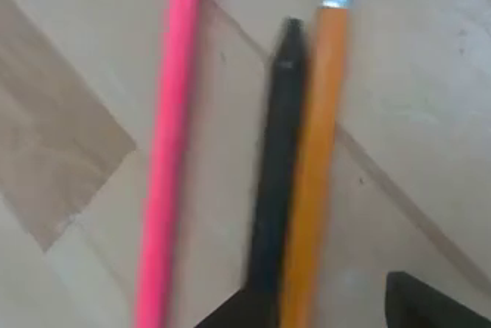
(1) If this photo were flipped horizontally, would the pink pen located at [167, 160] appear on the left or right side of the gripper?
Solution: right
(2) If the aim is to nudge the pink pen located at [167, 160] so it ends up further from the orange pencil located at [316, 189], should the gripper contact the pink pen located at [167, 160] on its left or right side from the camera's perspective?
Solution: right
